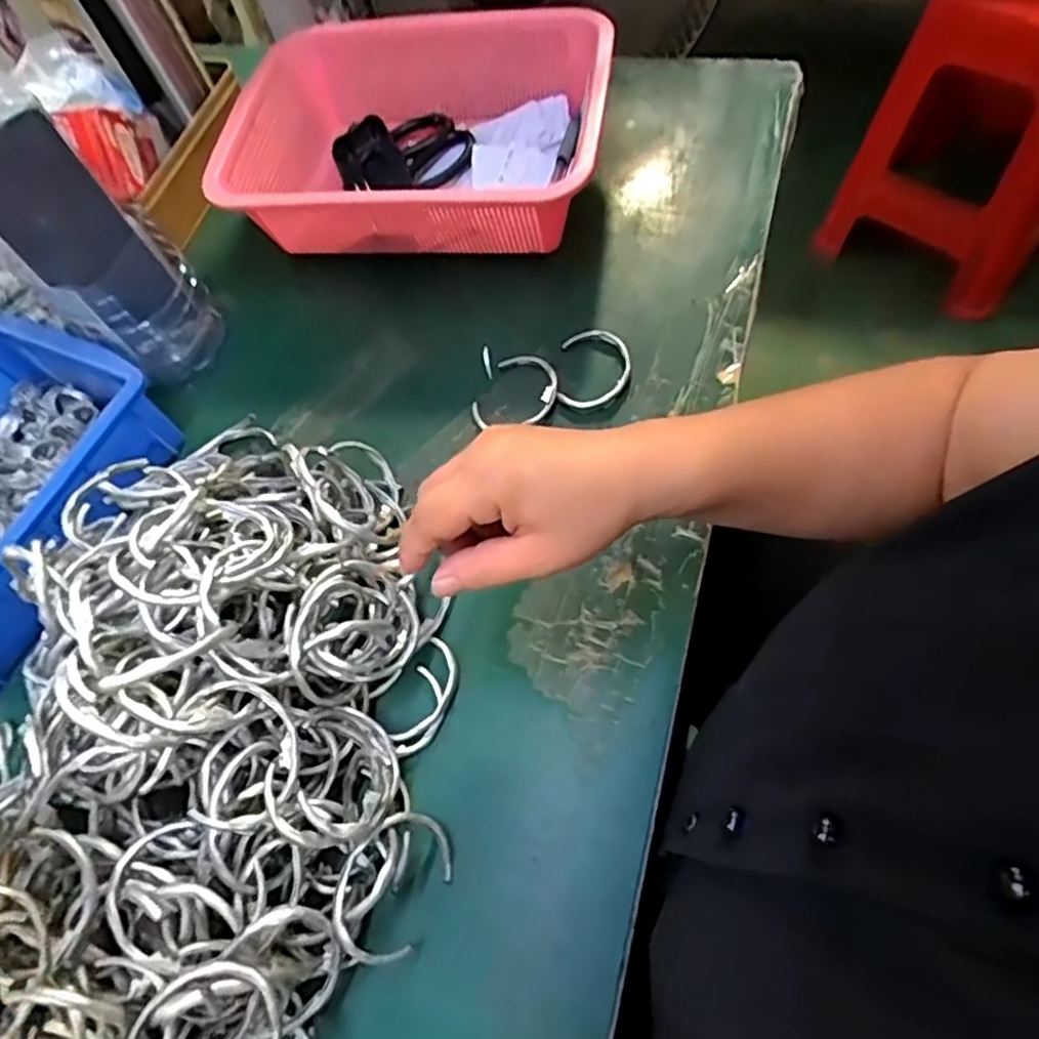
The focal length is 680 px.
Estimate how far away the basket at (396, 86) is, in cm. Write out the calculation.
Opposite edges: (217, 137), (601, 135)
True span: about 31.3 cm
Span in pixels = sqrt((601 - 217)^2 + (137 - 135)^2) = 384 px
Distance from the camera = focal length * true span / span in pixels = 680 * 31.3 / 384 = 55.4 cm
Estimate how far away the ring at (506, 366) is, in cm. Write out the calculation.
Opposite edges: (472, 402), (556, 402)
True span: about 6.0 cm
Span in pixels = 556 - 472 = 84 px
Distance from the camera = focal length * true span / span in pixels = 680 * 6.0 / 84 = 48.6 cm
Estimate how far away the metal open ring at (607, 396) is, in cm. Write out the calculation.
Opposite edges: (593, 329), (593, 411)
True span: about 5.9 cm
Span in pixels = 411 - 329 = 82 px
Distance from the camera = focal length * true span / span in pixels = 680 * 5.9 / 82 = 48.9 cm
